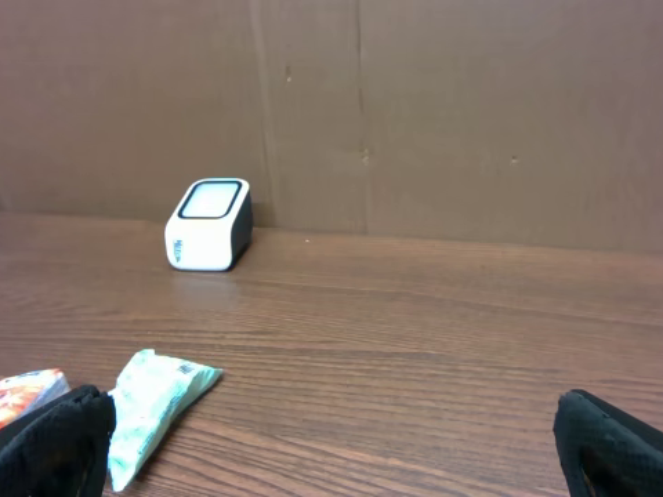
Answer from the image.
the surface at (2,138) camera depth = 85.0 cm.
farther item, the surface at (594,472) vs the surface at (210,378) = The surface at (210,378).
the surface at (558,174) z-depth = 54.6 cm.
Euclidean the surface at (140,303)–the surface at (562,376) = 44.2 cm.
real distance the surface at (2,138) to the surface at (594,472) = 104.9 cm.
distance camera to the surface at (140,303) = 52.0 cm.
